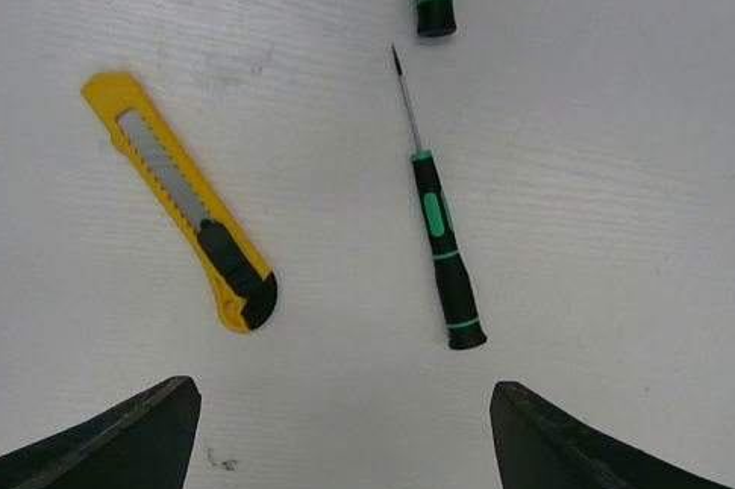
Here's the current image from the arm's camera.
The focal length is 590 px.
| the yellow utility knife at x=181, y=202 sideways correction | left: 7.8 cm |
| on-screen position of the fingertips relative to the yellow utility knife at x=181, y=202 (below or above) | below |
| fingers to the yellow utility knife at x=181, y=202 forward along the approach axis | 12.9 cm |
